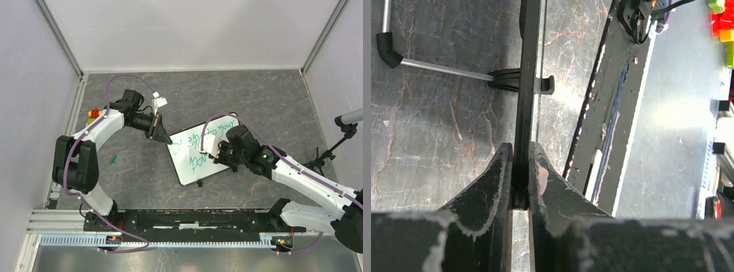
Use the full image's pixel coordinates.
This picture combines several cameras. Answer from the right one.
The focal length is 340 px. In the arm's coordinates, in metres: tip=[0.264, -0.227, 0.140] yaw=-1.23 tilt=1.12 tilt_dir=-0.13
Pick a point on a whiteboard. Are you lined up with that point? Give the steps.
Whiteboard: at (530, 52)
Spot straight below the gripper: (392, 141)
Offset right in the picture ≈ -0.019 m (measured in the arm's xy plane; from this camera angle, the point appears right of the landing spot)
Offset up in the picture ≈ 0.036 m
Picture right, in the arm's axes = (cos(yaw), sin(yaw)) = (cos(-1.23), sin(-1.23)) = (0.334, -0.942)
Picture up, in the arm's axes = (-sin(yaw), cos(yaw)) = (0.942, 0.334)
Move = offset right * picture right + offset up * picture up = -0.019 * (0.334, -0.942) + 0.036 * (0.942, 0.334) = (0.028, 0.030) m
Goal = tip + move = (0.264, -0.227) + (0.028, 0.030) = (0.292, -0.197) m
Distance to move = sqrt(0.028^2 + 0.030^2) = 0.041 m
Lined up (within 0.02 m)? 0.041 >= 0.02, so no
